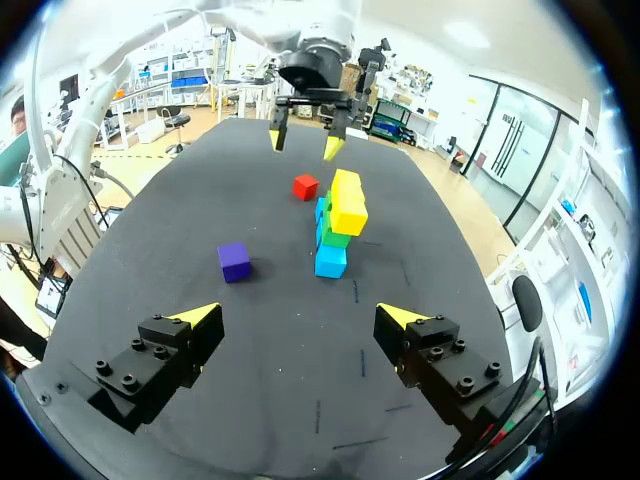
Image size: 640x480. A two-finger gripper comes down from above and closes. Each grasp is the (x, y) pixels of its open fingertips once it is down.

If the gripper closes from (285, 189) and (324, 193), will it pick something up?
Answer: Yes

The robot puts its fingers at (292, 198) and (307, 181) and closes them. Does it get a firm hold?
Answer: Yes

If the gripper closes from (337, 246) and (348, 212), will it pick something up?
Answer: No

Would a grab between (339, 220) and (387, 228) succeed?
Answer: No

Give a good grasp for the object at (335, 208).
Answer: [[312, 196], [373, 229]]

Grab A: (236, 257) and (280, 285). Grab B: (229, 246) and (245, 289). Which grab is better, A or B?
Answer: B

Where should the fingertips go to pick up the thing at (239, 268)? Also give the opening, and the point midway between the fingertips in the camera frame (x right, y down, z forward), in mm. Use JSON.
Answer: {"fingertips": [[212, 271], [256, 261]], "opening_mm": 52, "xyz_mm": [-82, 38, 229]}

